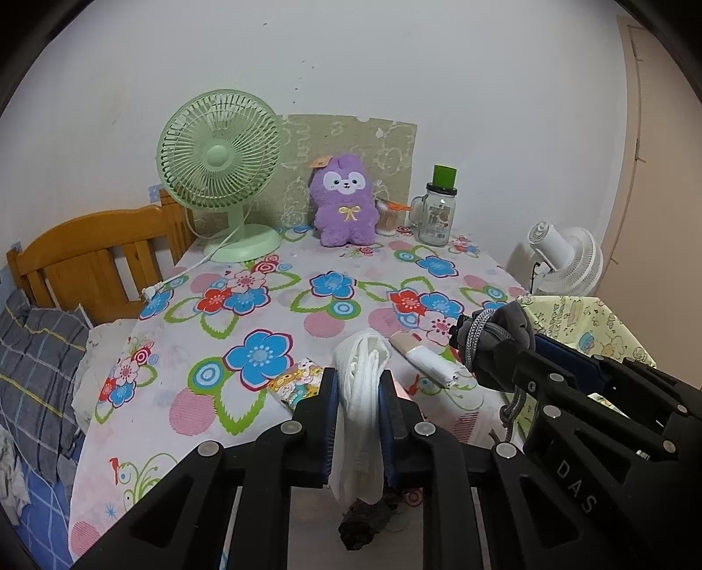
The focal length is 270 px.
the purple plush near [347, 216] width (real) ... 0.122 m
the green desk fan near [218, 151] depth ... 0.320 m
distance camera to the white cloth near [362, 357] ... 0.107 m
